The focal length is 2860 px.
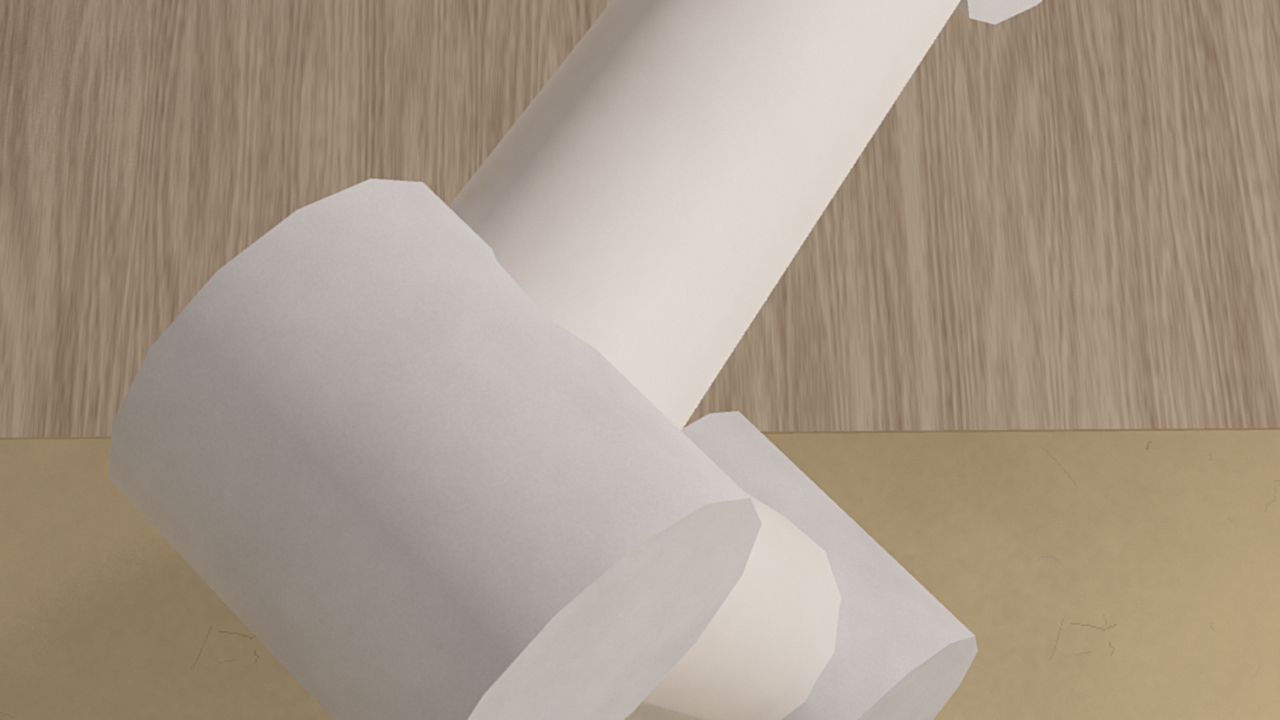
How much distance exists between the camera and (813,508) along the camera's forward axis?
3.001ft

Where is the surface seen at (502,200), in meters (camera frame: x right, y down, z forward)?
(-0.032, -0.037, 0.667)

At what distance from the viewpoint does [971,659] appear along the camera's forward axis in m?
0.94

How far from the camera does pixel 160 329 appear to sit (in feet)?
6.16

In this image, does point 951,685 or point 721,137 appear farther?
point 951,685

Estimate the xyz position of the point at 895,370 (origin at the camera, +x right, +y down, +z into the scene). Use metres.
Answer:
(0.168, 0.007, 1.872)

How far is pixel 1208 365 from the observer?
1.88 metres

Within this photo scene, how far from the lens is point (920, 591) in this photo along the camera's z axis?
2.997 ft

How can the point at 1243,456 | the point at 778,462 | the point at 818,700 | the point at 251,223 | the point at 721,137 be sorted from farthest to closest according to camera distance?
the point at 251,223 > the point at 1243,456 > the point at 778,462 > the point at 818,700 > the point at 721,137

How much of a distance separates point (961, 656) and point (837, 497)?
168 millimetres

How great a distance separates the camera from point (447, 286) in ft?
2.04

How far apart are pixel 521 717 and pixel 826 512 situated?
318 millimetres

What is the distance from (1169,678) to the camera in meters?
1.05

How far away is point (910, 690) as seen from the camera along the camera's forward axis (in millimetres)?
897

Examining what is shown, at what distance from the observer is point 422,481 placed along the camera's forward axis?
595 millimetres

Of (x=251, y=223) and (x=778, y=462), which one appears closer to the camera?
(x=778, y=462)

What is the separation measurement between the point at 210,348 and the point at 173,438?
0.02 m

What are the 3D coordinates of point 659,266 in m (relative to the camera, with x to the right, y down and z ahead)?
(0.005, -0.022, 0.661)

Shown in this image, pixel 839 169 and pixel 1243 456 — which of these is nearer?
pixel 839 169

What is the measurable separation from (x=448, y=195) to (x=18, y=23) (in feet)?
1.09

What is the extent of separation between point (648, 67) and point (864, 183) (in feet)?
4.10

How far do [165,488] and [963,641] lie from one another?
0.35 m

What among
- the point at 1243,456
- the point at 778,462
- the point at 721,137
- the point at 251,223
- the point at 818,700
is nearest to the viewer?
the point at 721,137
